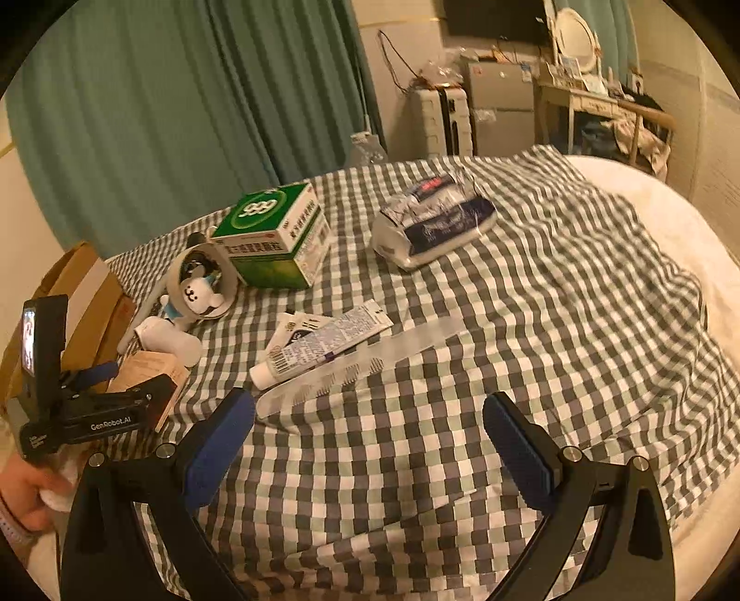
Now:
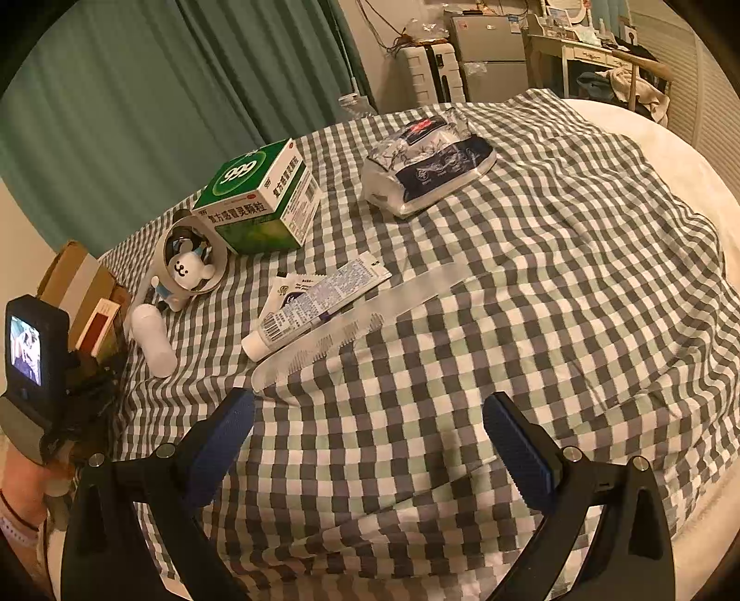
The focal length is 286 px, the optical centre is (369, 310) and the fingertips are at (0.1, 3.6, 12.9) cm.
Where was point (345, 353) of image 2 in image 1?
[347, 391]
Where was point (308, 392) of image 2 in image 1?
[309, 423]
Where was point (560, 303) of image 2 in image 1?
[543, 357]
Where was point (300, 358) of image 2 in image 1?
[305, 391]
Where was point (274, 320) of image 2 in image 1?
[283, 354]
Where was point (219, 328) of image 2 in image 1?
[226, 354]
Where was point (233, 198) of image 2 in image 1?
[252, 234]
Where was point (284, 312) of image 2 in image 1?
[292, 348]
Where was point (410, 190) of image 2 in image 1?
[416, 245]
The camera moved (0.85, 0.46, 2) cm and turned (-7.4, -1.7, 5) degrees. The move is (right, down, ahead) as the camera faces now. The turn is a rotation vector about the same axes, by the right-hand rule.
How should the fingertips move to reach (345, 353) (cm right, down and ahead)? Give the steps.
Match in image 1: (347, 391)
Lens distortion: small
Corrected for the turn = (347, 391) rotated by (7.4, 1.7, -5) degrees = (361, 353)
Parallax in x = 361 − 345 = 16 px
Pixels from centre = 361 − 369 = -8 px
Depth = (focal length × move right − pixels from centre × move ahead) ÷ parallax = (286 × 0.85 − (-8) × 2) ÷ 16 = (243.1 − (-16)) ÷ 16 = 259.1 ÷ 16 = 16.2 cm
Right of the camera = (x − centre x) × depth ÷ focal length = (345 − 369) × 16.2 ÷ 286 = -1.4 cm
Down from the camera = (y − centre y) × depth ÷ focal length = (353 − 310) × 16.2 ÷ 286 = 2.4 cm
From the fingertips = (right, down, depth) − fingertips = (-1.4, 2.4, 16.2) − (0.1, 3.6, 12.9) = (-1.5, -1.2, 3.3) cm
Is that point where the fingertips would close? no
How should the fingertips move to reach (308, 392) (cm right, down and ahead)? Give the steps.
Match in image 1: (309, 423)
Lens distortion: too large to triangulate
Depth by eye ≈ 16.8 cm
Right of the camera ≈ -3.8 cm
Down from the camera ≈ 5.1 cm
From the fingertips = (right, down, depth) − fingertips = (-3.8, 5.1, 16.8) − (0.1, 3.6, 12.9) = (-3.9, 1.5, 3.9) cm
Is that point where the fingertips would close? no
